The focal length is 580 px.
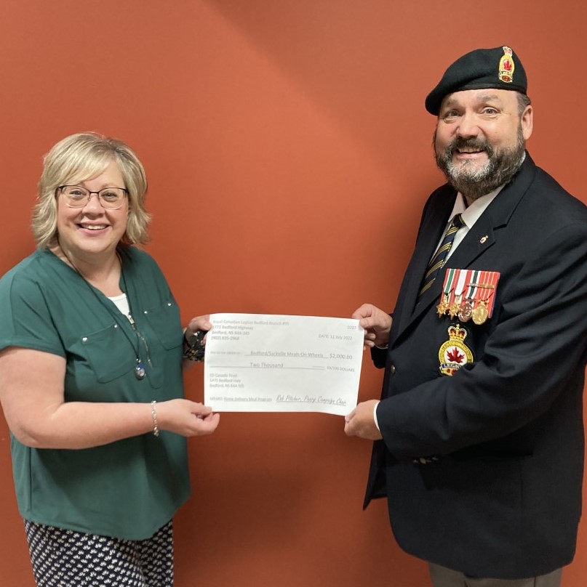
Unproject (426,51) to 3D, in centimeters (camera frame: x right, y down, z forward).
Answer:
(41, -74, 177)

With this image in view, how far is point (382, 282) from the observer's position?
6.28 ft

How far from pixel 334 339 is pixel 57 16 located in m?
1.21

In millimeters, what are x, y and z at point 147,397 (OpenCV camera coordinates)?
(-365, 259, 1455)

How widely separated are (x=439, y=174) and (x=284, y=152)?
499 mm

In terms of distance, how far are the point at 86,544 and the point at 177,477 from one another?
28 cm

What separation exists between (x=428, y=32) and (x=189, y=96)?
29.6 inches

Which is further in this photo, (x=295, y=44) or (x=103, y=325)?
(x=295, y=44)

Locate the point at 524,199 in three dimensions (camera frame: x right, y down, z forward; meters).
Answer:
(0.54, -0.22, 1.36)

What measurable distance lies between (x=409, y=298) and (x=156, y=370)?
0.68 meters

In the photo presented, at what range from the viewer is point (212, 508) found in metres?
2.02

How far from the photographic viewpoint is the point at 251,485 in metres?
2.02

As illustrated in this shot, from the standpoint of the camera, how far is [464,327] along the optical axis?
4.44ft

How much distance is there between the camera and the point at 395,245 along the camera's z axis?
1900 mm

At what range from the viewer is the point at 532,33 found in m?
1.78

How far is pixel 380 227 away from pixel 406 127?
1.05 feet

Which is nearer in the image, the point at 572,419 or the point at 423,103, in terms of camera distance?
the point at 572,419

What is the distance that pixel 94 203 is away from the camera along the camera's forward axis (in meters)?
1.36

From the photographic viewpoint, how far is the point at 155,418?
137 cm

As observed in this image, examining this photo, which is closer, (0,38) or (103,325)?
(103,325)

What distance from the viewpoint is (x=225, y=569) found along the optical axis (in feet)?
6.76
